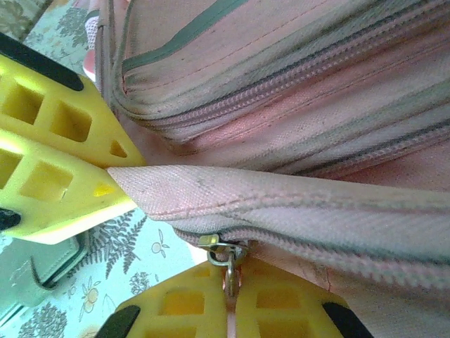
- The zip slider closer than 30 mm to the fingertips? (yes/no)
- Yes
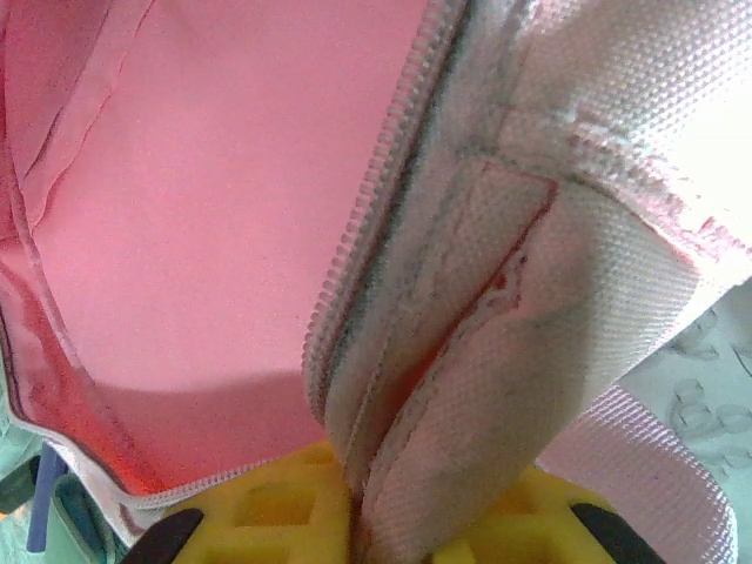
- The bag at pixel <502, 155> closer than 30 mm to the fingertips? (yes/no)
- No
